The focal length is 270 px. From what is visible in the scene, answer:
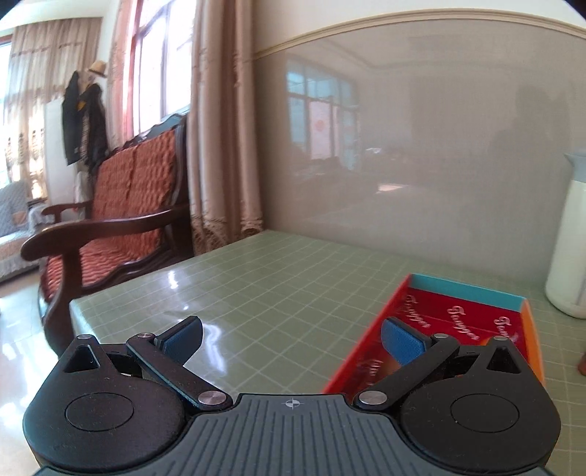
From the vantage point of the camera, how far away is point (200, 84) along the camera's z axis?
0.628 metres

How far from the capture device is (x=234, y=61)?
2.057ft

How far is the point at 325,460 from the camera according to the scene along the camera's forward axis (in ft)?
0.135

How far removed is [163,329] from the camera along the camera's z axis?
0.321m

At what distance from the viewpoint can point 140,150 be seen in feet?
3.464

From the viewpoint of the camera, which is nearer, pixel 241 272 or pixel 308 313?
pixel 308 313

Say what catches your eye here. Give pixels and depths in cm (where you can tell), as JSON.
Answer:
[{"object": "windows", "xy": [154, 66]}, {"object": "tabletop", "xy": [176, 282], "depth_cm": 44.8}]

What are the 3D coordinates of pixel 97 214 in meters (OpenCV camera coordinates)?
(-1.406, -0.278, 1.599)

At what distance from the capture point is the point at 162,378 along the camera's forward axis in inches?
2.60

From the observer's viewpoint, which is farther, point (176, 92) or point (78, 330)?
point (176, 92)

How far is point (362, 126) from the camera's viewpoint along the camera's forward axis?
0.557 meters

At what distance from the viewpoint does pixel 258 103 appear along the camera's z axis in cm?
72.4

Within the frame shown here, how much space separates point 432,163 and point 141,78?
1965 mm

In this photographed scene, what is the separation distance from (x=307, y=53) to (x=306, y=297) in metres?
0.616

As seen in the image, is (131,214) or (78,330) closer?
(78,330)

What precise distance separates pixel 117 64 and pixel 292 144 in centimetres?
186.2

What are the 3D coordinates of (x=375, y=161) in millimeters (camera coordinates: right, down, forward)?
(183, -202, 563)

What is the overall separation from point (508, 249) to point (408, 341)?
49.3cm
